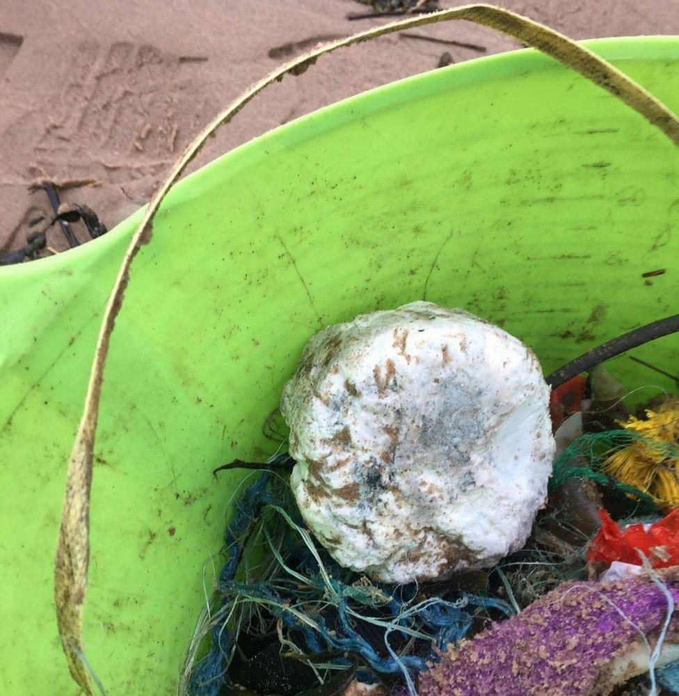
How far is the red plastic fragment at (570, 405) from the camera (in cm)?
33.6
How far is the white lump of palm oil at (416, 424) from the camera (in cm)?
26.8
